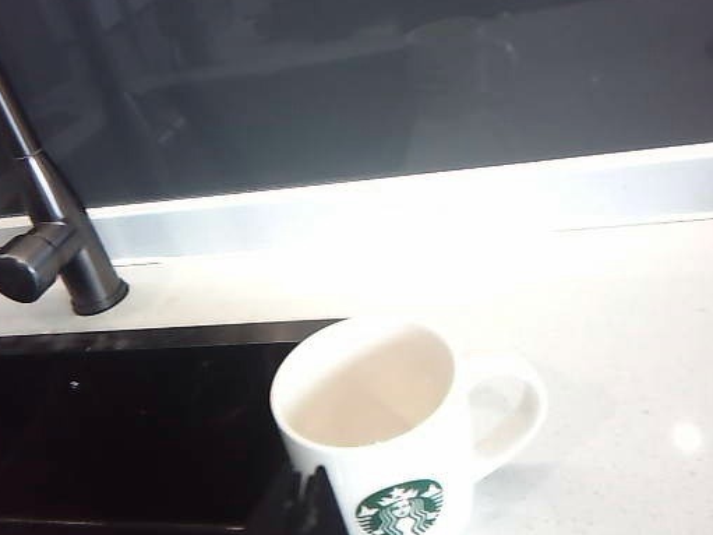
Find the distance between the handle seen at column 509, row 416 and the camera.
34.6 centimetres

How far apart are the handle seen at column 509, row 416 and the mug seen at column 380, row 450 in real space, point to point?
12.0 centimetres

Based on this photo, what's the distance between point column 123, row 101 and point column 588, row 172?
38.1 centimetres

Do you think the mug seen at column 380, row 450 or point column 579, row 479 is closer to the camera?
the mug seen at column 380, row 450

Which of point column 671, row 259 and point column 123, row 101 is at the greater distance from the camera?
point column 123, row 101

